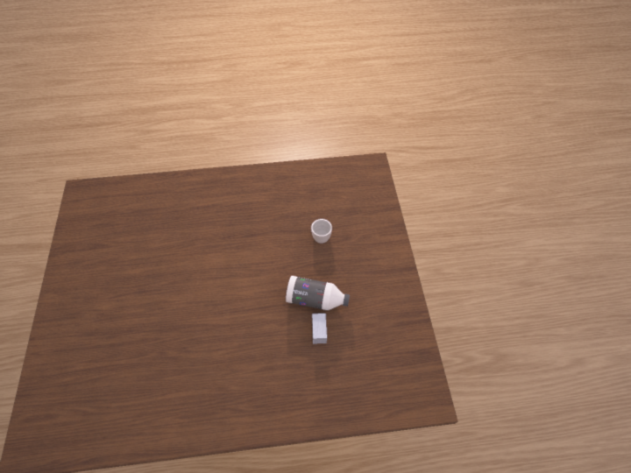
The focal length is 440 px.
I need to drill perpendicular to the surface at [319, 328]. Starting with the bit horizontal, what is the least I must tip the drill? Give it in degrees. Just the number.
90
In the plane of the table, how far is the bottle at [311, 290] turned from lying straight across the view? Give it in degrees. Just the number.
12
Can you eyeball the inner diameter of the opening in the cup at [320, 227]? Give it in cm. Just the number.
5.1
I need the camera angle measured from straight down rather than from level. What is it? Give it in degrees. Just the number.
32
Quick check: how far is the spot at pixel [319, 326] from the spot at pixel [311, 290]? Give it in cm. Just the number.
8.9
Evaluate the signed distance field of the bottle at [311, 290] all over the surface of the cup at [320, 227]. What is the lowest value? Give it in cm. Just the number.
13.0
